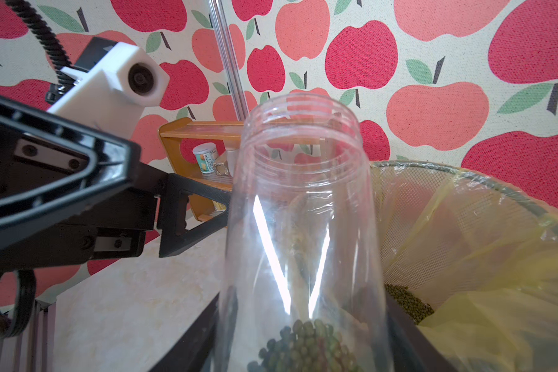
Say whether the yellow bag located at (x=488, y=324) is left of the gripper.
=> no
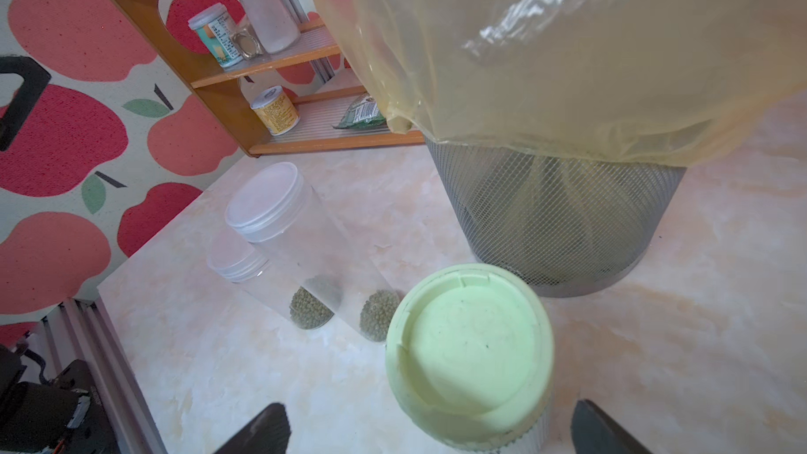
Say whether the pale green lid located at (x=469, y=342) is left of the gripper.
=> no
